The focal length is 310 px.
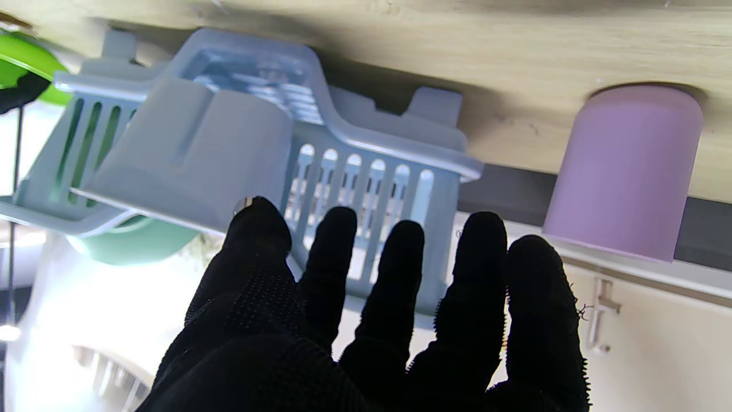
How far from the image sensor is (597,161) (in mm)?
194

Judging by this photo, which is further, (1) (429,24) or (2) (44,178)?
(2) (44,178)

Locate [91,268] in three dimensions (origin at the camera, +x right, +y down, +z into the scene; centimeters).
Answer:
(-80.4, 17.0, 94.4)

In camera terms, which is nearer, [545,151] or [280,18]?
[280,18]

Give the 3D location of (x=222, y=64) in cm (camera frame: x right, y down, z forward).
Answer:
(-11.7, -12.9, 27.3)

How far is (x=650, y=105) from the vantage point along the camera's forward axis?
18.3cm

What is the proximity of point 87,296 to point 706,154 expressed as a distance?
1.353 m

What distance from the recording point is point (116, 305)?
922mm

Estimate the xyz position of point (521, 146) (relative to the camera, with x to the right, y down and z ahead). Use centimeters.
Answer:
(20.4, -8.1, 38.4)

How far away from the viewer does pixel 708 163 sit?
11.60 inches

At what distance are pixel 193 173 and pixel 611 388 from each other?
2.012 feet

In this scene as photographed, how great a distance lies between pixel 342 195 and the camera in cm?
26.0

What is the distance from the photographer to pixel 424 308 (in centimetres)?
24.5

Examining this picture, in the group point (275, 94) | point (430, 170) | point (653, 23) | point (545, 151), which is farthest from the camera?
point (545, 151)

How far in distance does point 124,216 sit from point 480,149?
0.423m

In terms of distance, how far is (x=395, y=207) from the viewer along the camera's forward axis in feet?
0.842

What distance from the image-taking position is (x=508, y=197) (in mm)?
540

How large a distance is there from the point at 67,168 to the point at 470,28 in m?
0.355

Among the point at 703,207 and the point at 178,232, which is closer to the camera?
the point at 178,232

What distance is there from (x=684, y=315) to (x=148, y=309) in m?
1.164

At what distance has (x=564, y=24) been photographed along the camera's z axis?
0.154 meters

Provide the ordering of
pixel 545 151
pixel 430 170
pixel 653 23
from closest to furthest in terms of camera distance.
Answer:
pixel 653 23 < pixel 430 170 < pixel 545 151

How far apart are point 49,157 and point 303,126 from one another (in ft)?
0.820
